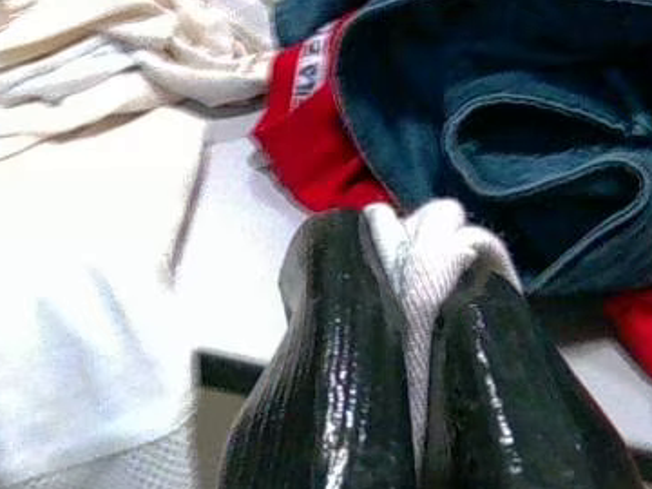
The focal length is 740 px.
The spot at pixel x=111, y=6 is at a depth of 0.318 m.
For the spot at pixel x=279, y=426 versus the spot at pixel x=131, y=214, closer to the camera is the spot at pixel x=279, y=426.
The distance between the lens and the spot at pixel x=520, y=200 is 0.235 m.
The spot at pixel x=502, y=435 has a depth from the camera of 0.062 m.
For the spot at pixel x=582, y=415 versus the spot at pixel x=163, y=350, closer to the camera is the spot at pixel x=582, y=415.
